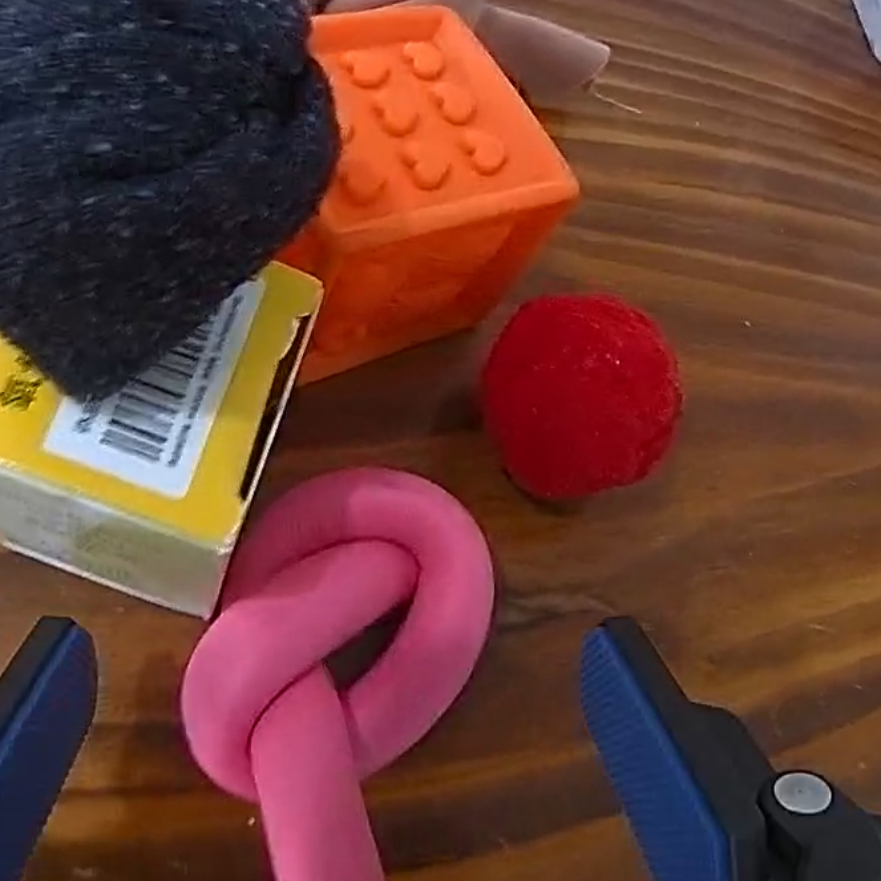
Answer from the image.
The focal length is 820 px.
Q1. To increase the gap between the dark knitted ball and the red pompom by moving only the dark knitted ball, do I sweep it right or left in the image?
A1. left

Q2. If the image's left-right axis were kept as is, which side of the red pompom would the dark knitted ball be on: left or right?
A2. left

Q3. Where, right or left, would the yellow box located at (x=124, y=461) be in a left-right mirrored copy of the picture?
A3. right

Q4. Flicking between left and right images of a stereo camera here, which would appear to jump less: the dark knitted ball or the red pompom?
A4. the red pompom

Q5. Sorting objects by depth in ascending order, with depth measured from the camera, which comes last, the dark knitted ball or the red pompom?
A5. the red pompom

